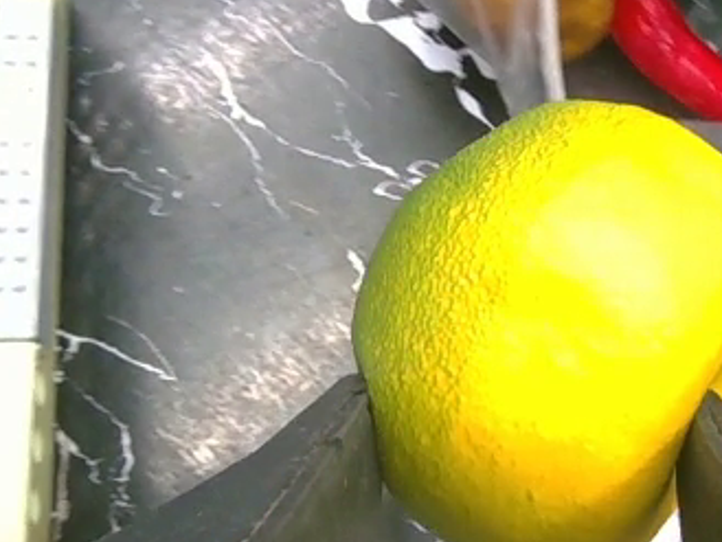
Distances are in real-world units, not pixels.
est. distance the spot at pixel (323, 51) to the spot at pixel (229, 108):
1.4 in
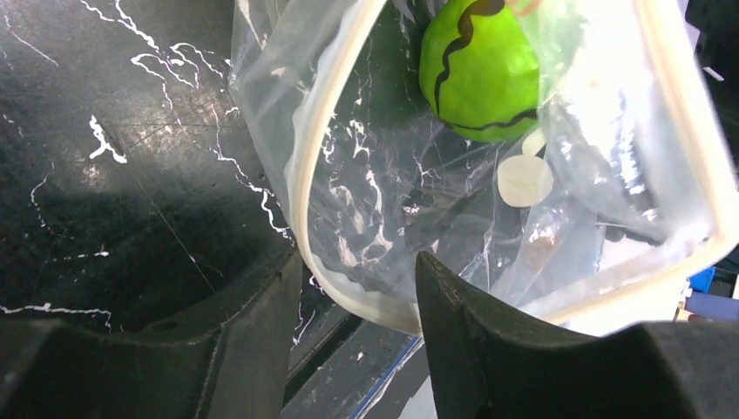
est. distance the spot at pixel (133, 89) to the spot at pixel (220, 271):
3.0 in
